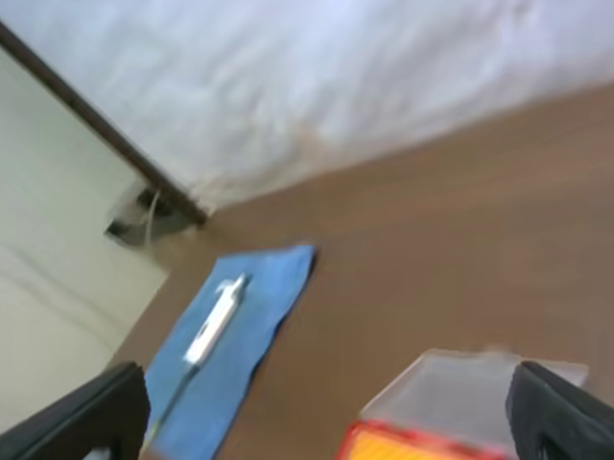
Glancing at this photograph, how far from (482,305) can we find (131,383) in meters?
0.330

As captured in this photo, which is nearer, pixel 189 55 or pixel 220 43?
pixel 220 43

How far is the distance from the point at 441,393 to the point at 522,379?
0.890 ft

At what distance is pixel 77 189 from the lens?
5.394 ft

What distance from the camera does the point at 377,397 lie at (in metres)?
0.378

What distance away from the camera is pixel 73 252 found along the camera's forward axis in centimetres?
160.3

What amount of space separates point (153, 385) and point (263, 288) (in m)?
0.239

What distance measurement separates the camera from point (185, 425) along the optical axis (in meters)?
0.555

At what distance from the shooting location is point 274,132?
74.7cm

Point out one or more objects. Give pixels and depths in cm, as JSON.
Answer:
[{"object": "white wall", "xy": [343, 68], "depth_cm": 58.0}]

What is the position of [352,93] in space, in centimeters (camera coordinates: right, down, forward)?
(6.3, -18.6, 60.3)

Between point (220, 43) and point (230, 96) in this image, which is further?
point (230, 96)

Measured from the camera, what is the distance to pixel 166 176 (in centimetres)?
104.8

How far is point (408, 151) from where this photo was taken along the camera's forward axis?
0.613 m

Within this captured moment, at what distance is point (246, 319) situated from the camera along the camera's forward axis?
24.44 inches

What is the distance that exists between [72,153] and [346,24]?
4.757 ft

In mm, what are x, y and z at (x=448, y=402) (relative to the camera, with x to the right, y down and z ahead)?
(107, 131, 328)

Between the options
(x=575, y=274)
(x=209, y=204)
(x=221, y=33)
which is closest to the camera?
(x=575, y=274)
